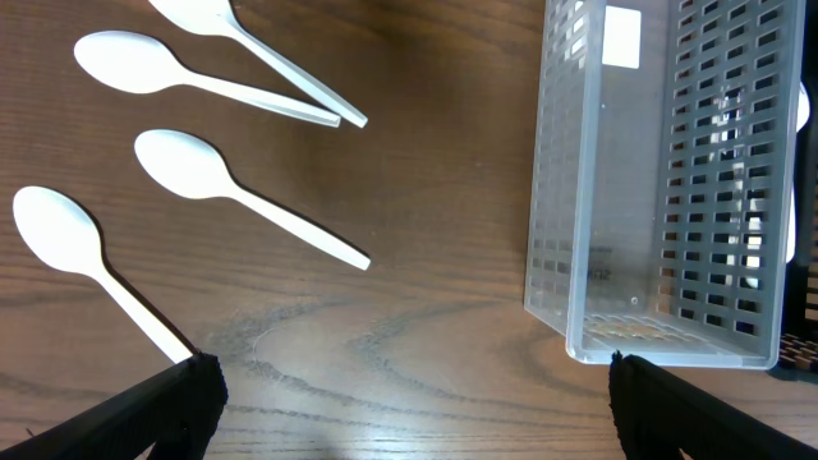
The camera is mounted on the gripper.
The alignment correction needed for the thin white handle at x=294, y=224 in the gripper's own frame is 79 mm to the left and 46 mm down.
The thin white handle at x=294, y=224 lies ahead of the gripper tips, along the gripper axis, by 180 mm.
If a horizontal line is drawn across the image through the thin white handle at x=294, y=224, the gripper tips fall below it.
